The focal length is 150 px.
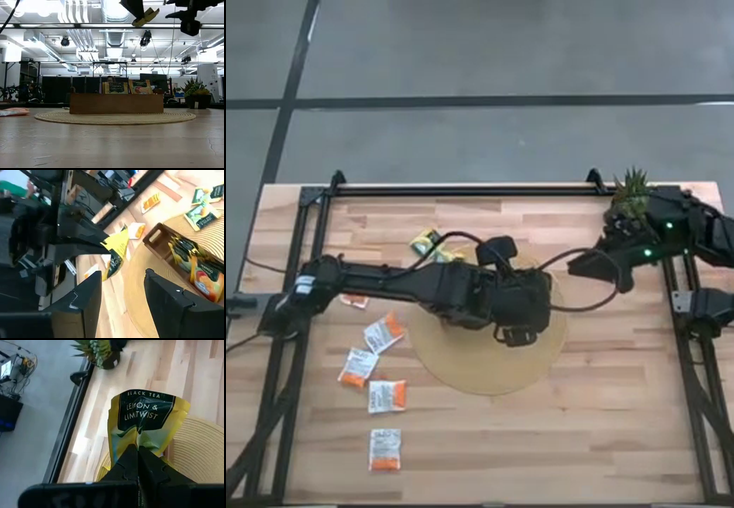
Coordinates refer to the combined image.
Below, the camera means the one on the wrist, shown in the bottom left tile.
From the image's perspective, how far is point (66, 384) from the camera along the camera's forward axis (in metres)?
2.124

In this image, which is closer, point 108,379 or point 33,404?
point 108,379

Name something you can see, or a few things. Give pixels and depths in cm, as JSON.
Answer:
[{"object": "yellow-green tea sachet", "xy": [144, 416], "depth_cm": 9.7}]

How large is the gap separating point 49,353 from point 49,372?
0.425 m

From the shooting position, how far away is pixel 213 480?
0.265 metres

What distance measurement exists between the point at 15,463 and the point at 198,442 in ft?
8.083

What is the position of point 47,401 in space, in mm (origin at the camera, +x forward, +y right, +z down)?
(2231, -912, -315)

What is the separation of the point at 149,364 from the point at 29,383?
9.037ft

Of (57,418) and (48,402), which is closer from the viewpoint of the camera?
(57,418)

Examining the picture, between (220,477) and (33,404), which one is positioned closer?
(220,477)

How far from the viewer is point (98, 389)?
49.7 centimetres

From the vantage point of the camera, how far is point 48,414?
2.124 metres

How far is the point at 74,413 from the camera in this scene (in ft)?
1.641

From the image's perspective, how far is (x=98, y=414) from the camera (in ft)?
1.534

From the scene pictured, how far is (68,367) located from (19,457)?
4.683 feet

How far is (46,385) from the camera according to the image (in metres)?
2.379

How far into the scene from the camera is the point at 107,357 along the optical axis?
0.438 metres

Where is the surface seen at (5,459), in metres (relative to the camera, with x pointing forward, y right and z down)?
(2.327, -1.545, 0.523)
